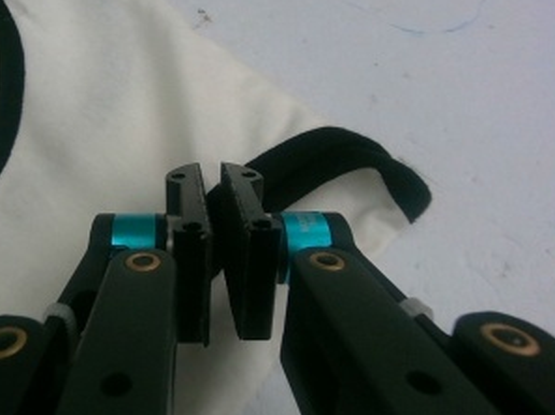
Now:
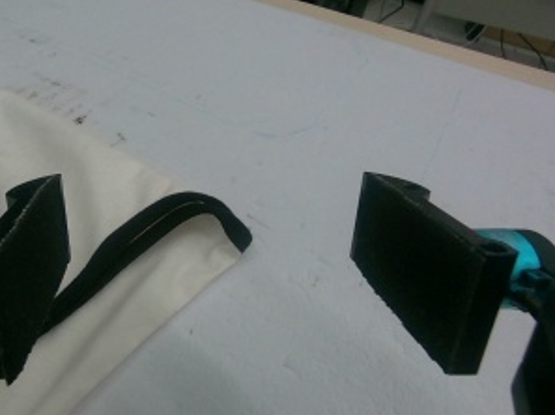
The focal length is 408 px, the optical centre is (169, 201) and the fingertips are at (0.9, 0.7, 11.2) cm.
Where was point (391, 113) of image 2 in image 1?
out of view
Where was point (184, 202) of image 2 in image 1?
[335, 148]
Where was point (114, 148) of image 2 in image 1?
[202, 36]
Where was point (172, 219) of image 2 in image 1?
[319, 170]
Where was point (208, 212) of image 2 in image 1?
[371, 166]
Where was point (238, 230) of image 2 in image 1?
[413, 196]
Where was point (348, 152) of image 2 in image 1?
[526, 67]
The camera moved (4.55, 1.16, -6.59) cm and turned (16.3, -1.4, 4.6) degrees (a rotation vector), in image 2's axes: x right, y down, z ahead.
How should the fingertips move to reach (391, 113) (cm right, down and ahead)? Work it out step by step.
Match in image 1: out of view, so can't triangulate
Estimated depth ≈ 27.6 cm
Right of the camera ≈ 15.2 cm
Down from the camera ≈ -6.0 cm
Offset = (right, down, depth) − fingertips = (15.2, -6.0, 27.6) − (0.9, 0.7, 11.2) = (14.3, -6.7, 16.4) cm
Would the fingertips close on that exact spot? no
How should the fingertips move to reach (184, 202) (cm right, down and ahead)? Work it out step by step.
Match in image 1: (335, 148)
Lens distortion: small
With the camera's turn undone = (335, 148) rotated by (-16.3, 1.4, -4.6) degrees = (346, 251)
Parallax in x = 346 − 184 = 162 px
Pixels from centre = 346 − 169 = 177 px
Depth = (focal length × move right − pixels from centre × move ahead) / parallax = (408 × 4.55 − 177 × (-6.59)) / 162 = (1856.4 − (-1166.43)) / 162 = 3022.83 / 162 = 18.7 cm
Right of the camera = (x − centre x) × depth / focal length = (184 − 169) × 18.7 / 408 = 0.7 cm
Down from the camera = (y − centre y) × depth / focal length = (202 − 201) × 18.7 / 408 = 0.0 cm
Offset = (right, down, depth) − fingertips = (0.7, 0.0, 18.7) − (0.9, 0.7, 11.2) = (-0.2, -0.7, 7.5) cm
Would the fingertips close on that exact spot? no
